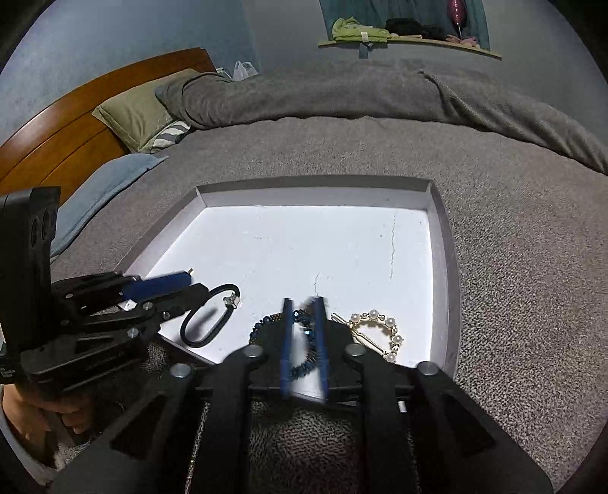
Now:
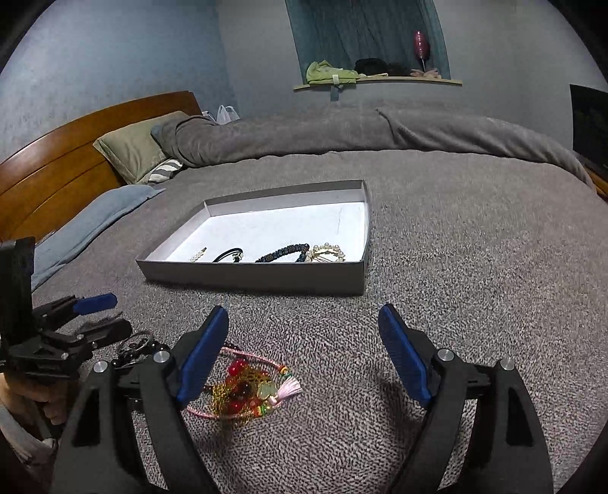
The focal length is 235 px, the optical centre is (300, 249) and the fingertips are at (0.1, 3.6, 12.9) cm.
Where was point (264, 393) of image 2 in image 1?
out of view
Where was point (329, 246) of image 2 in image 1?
[377, 315]
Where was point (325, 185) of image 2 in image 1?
[369, 179]
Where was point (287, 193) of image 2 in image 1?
[313, 185]
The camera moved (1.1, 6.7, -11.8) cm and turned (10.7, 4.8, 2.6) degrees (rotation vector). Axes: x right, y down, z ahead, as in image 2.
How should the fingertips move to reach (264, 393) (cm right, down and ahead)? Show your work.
In image 1: out of view, so can't triangulate
Depth by eye ≈ 12.3 cm
Right of the camera ≈ -2.2 cm
Down from the camera ≈ 8.9 cm
Offset = (right, down, depth) - fingertips = (-2.2, 8.9, 12.3) - (0.1, 3.6, 12.9) = (-2.3, 5.3, -0.6) cm
Between the fingers? no
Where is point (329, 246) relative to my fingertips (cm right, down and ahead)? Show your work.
In image 1: (377, 315)
Lens distortion: small
Without the rotation = (377, 315) rotated by (-10.7, -4.8, -2.6) degrees = (364, 360)
Shift in y = 360 - 246 = 114 px
Pixels from centre = 360 - 249 = 111 px
Depth = (focal length · move down - pixels from centre · move ahead) / shift = (235 · 6.7 - 111 · (-11.8)) / 114 = (1574.5 - (-1309.8)) / 114 = 2884.3 / 114 = 25.3 cm
Right of the camera = (x - centre x) · depth / focal length = (329 - 300) · 25.3 / 235 = 3.1 cm
Down from the camera = (y - centre y) · depth / focal length = (246 - 249) · 25.3 / 235 = -0.3 cm
Offset = (right, down, depth) - fingertips = (3.1, -0.3, 25.3) - (0.1, 3.6, 12.9) = (3.0, -3.9, 12.4) cm
Between the fingers? no
